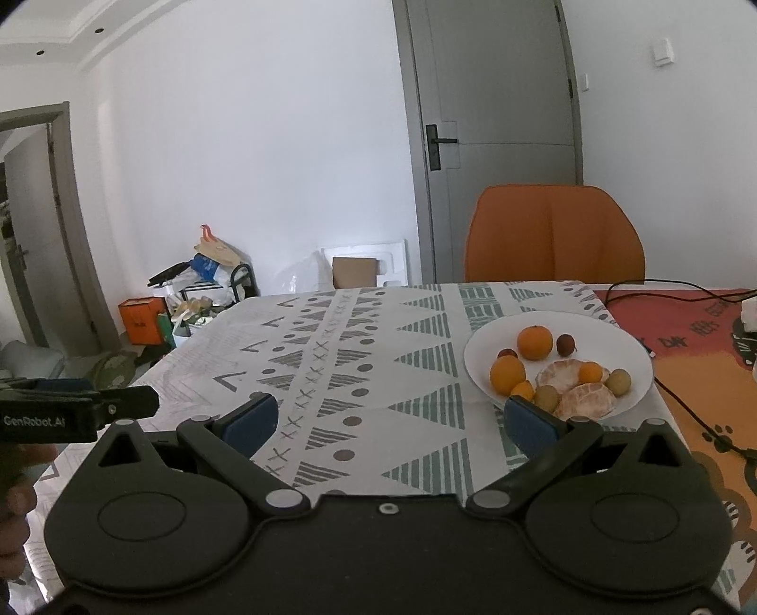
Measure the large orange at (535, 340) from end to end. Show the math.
Physical size: about 4.0 cm
Edges: (535, 325), (535, 361)
Size in the image = 361 - 325 = 36 px
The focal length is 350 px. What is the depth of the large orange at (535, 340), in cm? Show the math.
Depth = focal length * physical size / size in the image = 350 * 4.0 / 36 = 38.9 cm
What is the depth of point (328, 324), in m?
0.536
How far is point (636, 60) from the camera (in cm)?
76.3
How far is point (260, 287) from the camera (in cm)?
205.5
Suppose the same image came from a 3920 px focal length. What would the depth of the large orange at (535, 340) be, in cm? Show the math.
Depth = focal length * physical size / size in the image = 3920 * 4.0 / 36 = 435.6 cm
